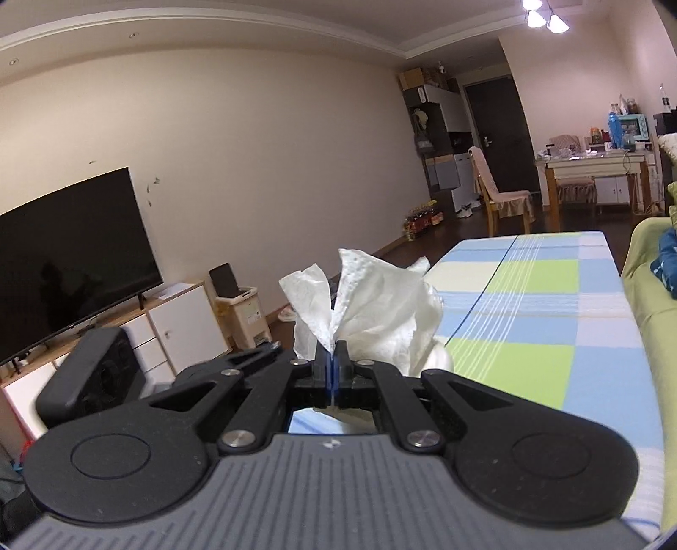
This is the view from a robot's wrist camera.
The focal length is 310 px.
[request] Quick check: how far is the television near (64, 262) from the bin near (243, 313)? Give it in centimeters.
[reply] 127
[request] What is the depth value of the bin near (243, 313)? Give it in centimeters.
[reply] 212
[request] distance from camera to the television near (64, 262)? Give it in centimeters.
[reply] 133
[request] Next, the distance between the spot at pixel (301, 96) and the spot at pixel (493, 326). Give it in centimeters.
[reply] 318
[request] From this vantage point, how far off is the spot at pixel (367, 74)? Give it in centimeters.
[reply] 370
[request] If I'm looking through this camera, how far away is the spot at pixel (301, 96)? Give it in centimeters.
[reply] 289
[request] farther from camera: the spot at pixel (356, 95) than the spot at pixel (458, 280)? (yes/no)
[reply] Yes.
